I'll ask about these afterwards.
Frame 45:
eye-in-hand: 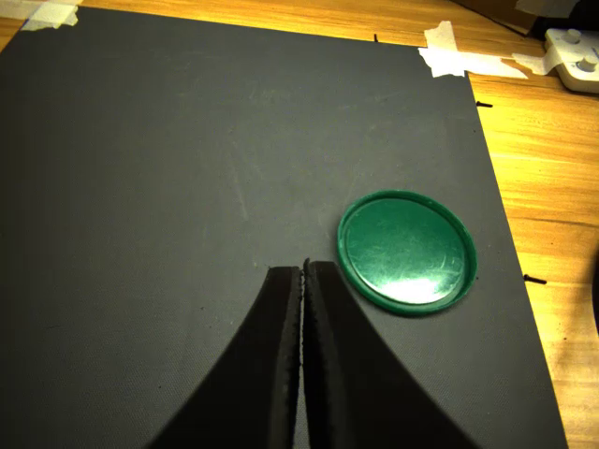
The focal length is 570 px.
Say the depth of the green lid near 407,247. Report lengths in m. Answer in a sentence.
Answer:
It's roughly 0.301 m from the lens.
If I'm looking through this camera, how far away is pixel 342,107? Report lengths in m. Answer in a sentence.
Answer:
The depth is 0.375 m.
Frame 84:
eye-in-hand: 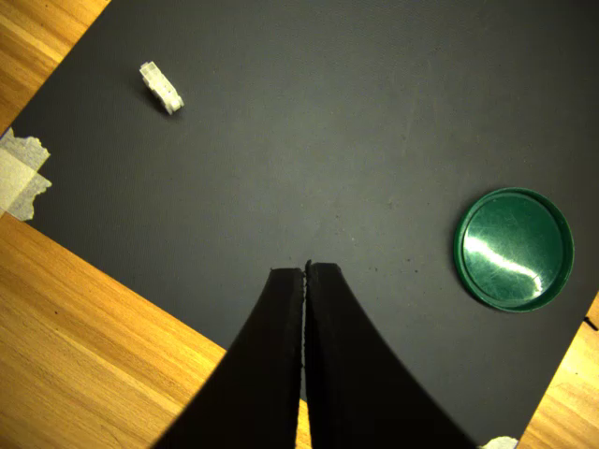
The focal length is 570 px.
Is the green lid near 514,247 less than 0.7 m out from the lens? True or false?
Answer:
True.
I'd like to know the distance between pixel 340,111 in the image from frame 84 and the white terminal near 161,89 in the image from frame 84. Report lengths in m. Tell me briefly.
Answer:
Approximately 0.115 m.
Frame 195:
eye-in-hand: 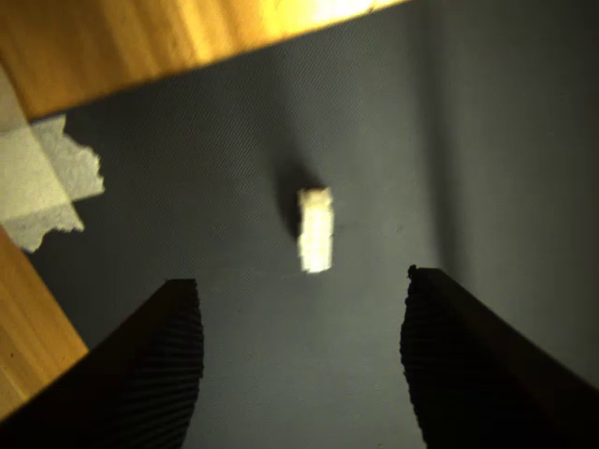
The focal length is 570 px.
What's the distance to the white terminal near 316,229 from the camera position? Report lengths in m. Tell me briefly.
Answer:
Close to 0.241 m.
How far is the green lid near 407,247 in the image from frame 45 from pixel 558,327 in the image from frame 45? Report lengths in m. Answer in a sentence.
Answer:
I'd say 0.083 m.
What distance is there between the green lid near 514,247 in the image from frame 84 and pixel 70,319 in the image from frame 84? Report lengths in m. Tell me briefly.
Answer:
Close to 0.285 m.
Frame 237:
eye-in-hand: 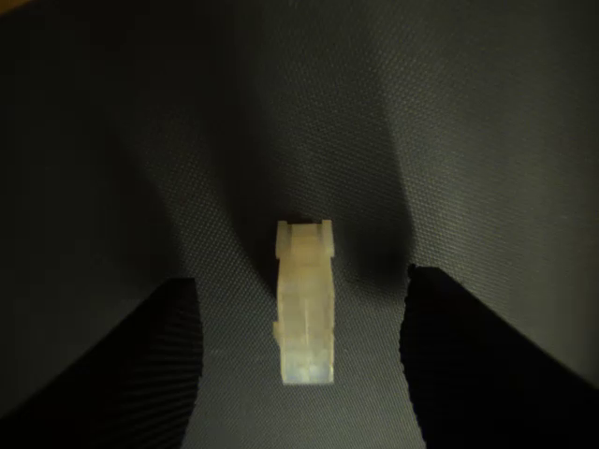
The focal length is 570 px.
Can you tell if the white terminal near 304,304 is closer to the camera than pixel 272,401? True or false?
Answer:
True.
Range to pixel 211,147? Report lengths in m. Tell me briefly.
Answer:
0.123 m.
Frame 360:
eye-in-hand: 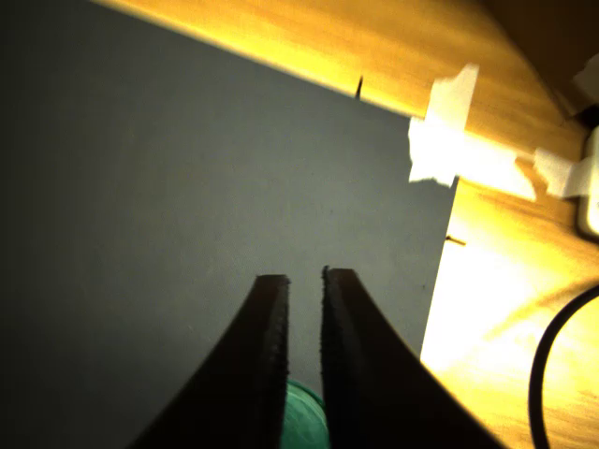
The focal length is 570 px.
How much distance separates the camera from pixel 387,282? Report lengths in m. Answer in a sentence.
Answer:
I'd say 0.274 m.
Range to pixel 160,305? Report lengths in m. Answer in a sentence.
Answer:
Its depth is about 0.254 m.
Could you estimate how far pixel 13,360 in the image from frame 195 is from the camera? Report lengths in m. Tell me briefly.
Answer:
Estimated at 0.269 m.
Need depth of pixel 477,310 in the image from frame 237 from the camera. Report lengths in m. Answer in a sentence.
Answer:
It's roughly 0.099 m from the lens.
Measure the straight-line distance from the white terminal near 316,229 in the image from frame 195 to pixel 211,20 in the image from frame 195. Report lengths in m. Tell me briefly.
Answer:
About 0.092 m.
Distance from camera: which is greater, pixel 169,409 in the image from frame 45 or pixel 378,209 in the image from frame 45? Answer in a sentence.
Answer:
It's pixel 378,209 in the image from frame 45.
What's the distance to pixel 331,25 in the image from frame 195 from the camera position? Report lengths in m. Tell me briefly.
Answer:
0.218 m, roughly.
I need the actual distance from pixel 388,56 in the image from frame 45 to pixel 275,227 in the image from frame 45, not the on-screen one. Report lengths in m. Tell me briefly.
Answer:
About 0.179 m.
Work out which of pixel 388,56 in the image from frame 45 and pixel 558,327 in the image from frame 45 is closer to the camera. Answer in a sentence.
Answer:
Pixel 558,327 in the image from frame 45 is nearer the lens.
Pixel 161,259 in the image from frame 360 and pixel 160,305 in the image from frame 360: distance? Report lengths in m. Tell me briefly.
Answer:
Approximately 0.020 m.
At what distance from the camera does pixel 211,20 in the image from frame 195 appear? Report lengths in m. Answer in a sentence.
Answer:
I'd say 0.215 m.
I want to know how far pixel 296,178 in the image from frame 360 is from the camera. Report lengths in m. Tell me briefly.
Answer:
Somewhere near 0.273 m.
